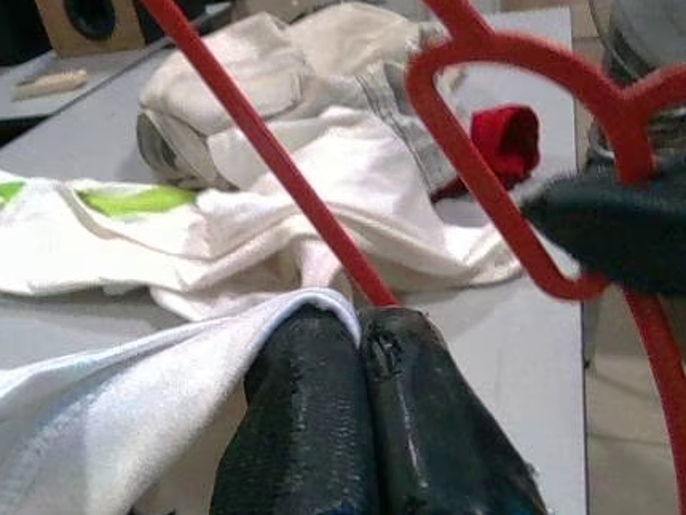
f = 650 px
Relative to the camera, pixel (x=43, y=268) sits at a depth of 47.5 cm.
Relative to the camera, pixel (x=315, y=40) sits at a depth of 62.4 cm.
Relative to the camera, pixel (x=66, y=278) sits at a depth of 45.0 cm.
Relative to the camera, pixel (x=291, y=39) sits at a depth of 62.2 cm.
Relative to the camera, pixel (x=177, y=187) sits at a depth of 58.3 cm.
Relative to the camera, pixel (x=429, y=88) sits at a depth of 16.6 cm.
